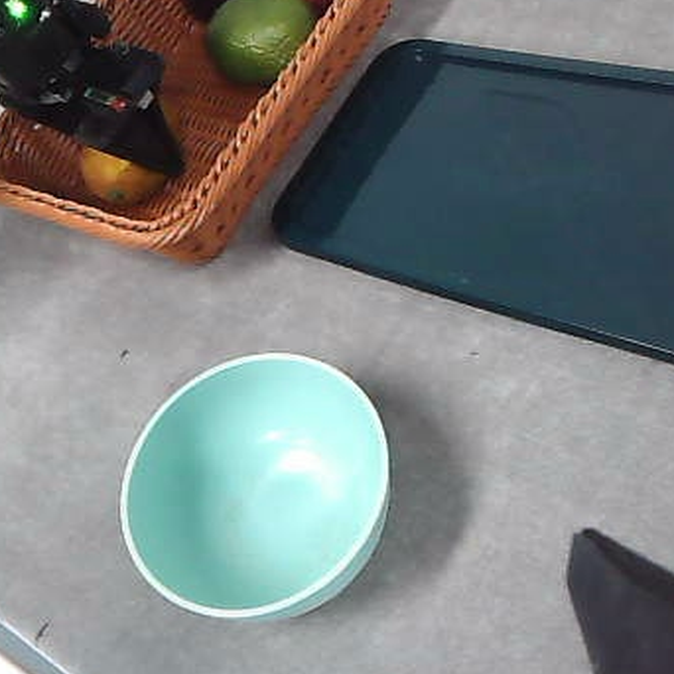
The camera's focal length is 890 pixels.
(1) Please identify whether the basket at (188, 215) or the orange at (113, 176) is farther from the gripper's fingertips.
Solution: The orange
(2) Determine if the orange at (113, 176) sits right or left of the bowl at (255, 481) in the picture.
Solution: Left
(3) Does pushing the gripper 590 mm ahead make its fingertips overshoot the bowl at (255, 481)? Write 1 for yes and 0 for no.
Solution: 1
